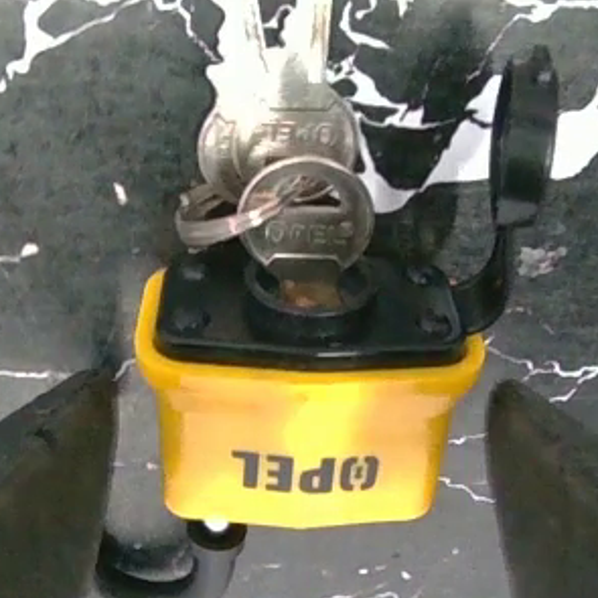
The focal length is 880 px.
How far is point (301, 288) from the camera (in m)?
0.123
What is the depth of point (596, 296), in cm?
15.3
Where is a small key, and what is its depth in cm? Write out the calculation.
Location: (305, 244)
Endpoints: (307, 157), (307, 282)
Apparent size = 282 - 157 = 125 px
Physical size ~ 1.7 cm
Distance = focal length * physical size / apparent size = 880 * 1.7 / 125 = 12.0 cm
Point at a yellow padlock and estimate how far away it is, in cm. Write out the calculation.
Location: (299, 451)
Endpoints: (154, 390), (442, 449)
Apparent size = sqrt((442 - 154)**2 + (449 - 390)**2) = 294 px
Physical size ~ 4.4 cm
Distance = focal length * physical size / apparent size = 880 * 4.4 / 294 = 13.2 cm
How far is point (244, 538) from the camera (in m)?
0.170
